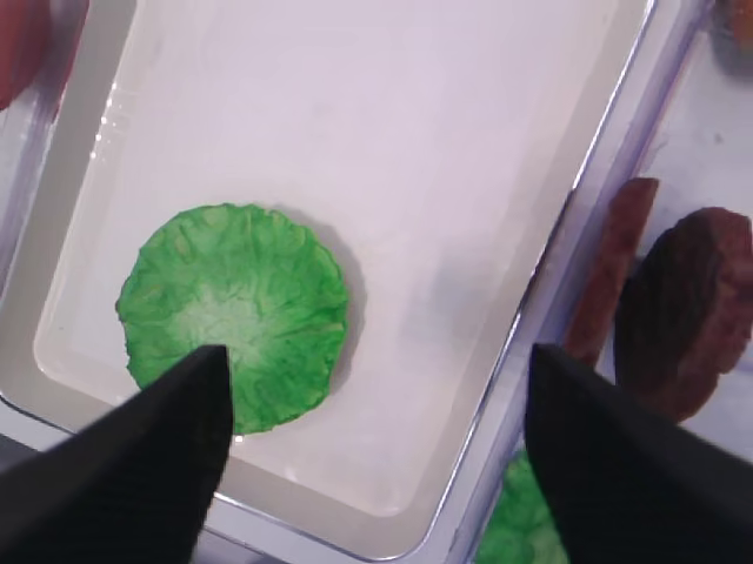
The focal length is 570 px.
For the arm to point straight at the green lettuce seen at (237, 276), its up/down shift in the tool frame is 4.5 cm down.
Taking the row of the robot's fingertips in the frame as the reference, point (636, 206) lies above it.
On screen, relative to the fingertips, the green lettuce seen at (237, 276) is higher.
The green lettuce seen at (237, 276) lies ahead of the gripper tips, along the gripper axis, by 16.4 cm.
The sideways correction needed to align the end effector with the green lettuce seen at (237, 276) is 7.1 cm to the left.
